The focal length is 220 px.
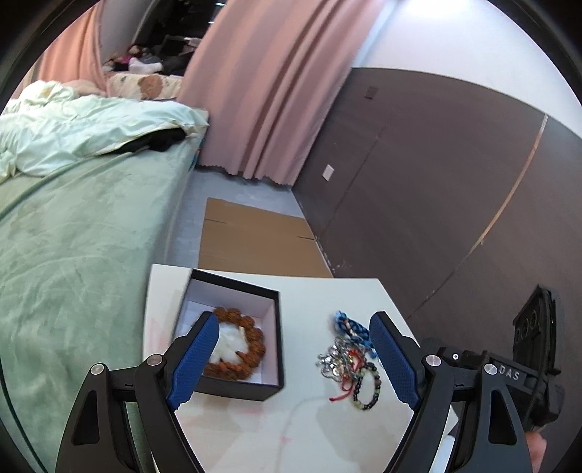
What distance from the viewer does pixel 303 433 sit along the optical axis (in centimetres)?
18.5

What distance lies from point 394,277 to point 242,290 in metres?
0.75

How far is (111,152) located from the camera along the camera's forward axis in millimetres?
408

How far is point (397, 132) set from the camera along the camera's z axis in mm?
875

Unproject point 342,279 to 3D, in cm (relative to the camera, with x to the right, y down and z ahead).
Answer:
(9.6, 5.2, 42.5)

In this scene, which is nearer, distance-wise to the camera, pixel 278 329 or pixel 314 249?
pixel 278 329

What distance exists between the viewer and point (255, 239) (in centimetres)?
116.1

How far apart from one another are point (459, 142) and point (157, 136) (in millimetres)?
1024

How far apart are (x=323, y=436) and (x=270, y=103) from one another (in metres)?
1.61

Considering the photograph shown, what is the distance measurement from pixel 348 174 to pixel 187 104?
3.820ft

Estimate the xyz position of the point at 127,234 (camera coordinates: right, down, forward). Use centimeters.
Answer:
(-25.9, -2.8, 28.0)

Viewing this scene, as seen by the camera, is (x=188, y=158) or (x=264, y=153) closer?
(x=188, y=158)

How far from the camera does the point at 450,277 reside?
0.61 meters

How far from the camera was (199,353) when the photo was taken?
86 millimetres

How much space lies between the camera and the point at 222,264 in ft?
3.07

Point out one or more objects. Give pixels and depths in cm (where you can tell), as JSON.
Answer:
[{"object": "blue braided cord", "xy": [351, 328]}, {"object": "dark wall panel", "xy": [437, 164], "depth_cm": 68.6}, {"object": "green cover", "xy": [80, 233]}, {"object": "dark bead bracelet", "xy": [367, 388]}, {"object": "black box", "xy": [233, 389], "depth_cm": 17.0}, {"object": "white table", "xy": [309, 429], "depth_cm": 19.0}]

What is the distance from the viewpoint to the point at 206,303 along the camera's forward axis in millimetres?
258

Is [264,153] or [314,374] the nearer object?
[314,374]
